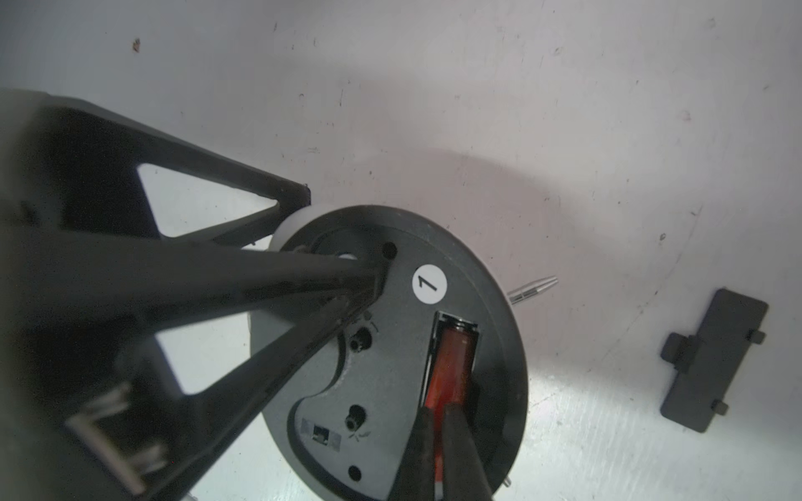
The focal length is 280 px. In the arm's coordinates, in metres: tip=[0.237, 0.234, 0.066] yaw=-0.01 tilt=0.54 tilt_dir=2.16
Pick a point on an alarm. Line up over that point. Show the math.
Alarm: pixel (390, 347)
Spot straight below the gripper: (454, 362)
Offset right in the image ≈ -0.013 m
Offset up in the image ≈ 0.021 m
Image right, in the arm's axes = (cos(yaw), sin(yaw)) = (cos(-0.01), sin(-0.01)) = (1.000, -0.010)
Image up, in the arm's axes = (-sin(yaw), cos(yaw)) = (0.010, 1.000)
Move = offset right × image right + offset up × image up = -0.013 × (1.000, -0.010) + 0.021 × (0.010, 1.000) = (-0.013, 0.021) m
Goal = tip + move = (0.237, 0.234) + (-0.013, 0.021) = (0.224, 0.255) m
Length of the move = √((-0.013)² + 0.021²) = 0.025 m
Lined up before the move (within 0.02 m)? 0.025 ≥ 0.02, so no
